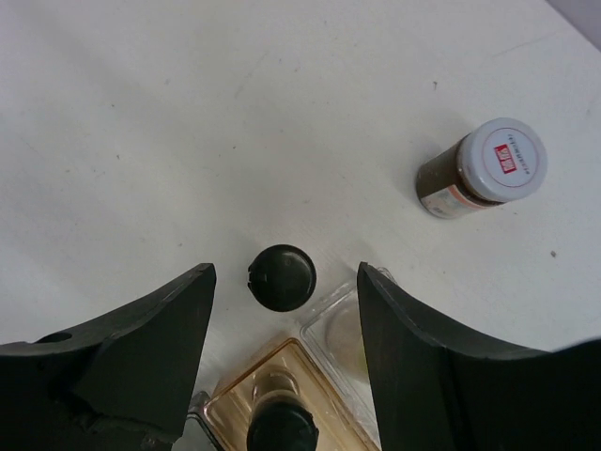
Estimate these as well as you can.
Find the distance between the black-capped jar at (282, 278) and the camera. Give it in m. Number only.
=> 0.222
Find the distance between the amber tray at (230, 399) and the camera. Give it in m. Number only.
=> 0.251
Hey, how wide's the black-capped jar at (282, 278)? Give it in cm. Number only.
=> 4.1
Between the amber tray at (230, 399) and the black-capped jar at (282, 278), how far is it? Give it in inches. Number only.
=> 3.9
